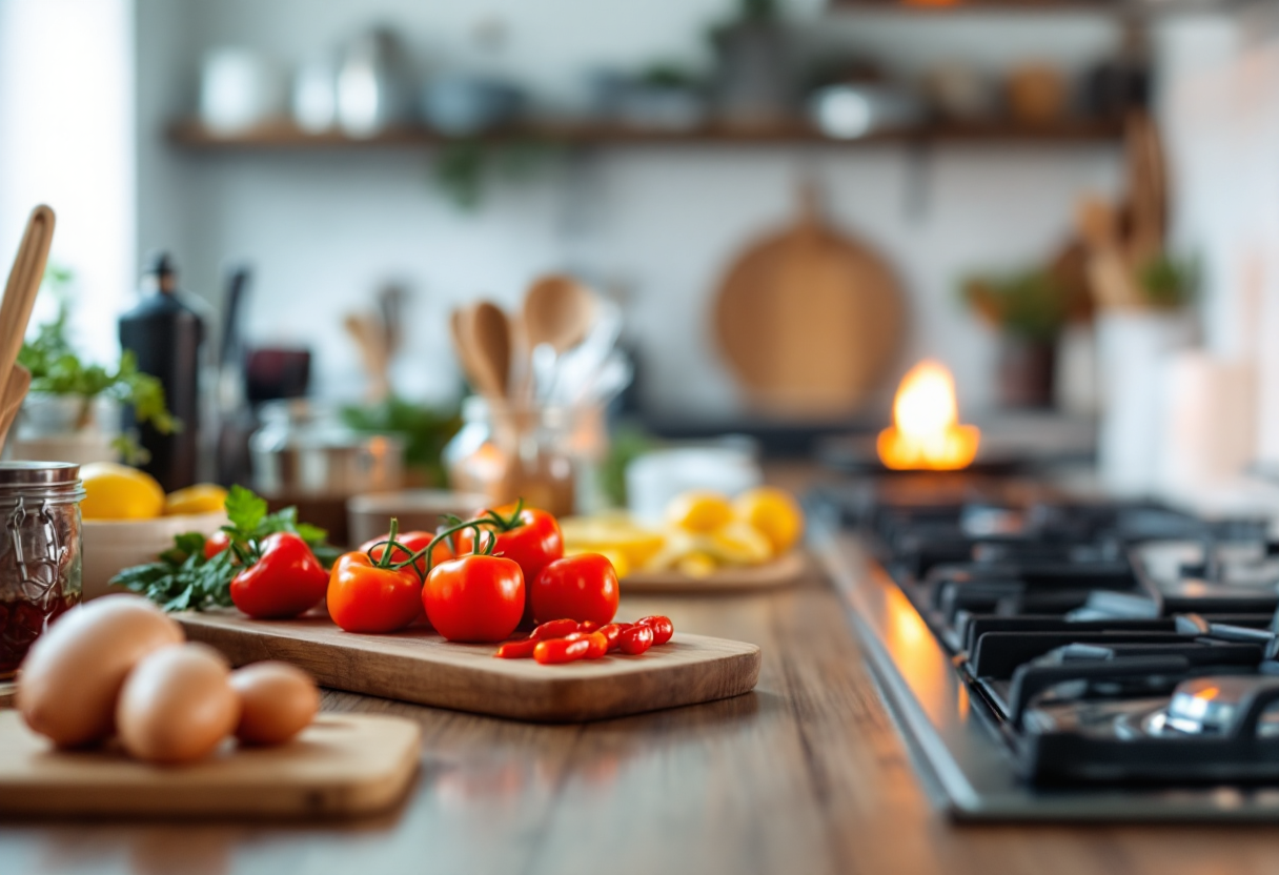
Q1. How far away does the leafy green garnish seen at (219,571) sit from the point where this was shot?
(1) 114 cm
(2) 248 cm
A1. (1)

